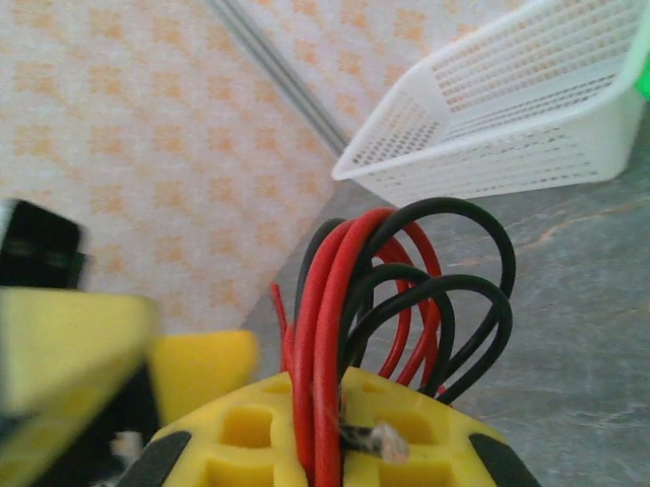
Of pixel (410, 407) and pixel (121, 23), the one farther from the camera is pixel (121, 23).
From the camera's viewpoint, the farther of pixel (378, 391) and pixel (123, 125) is pixel (123, 125).
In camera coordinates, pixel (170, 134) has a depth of 68.0 cm.
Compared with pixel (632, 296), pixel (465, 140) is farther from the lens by 8.1 cm.
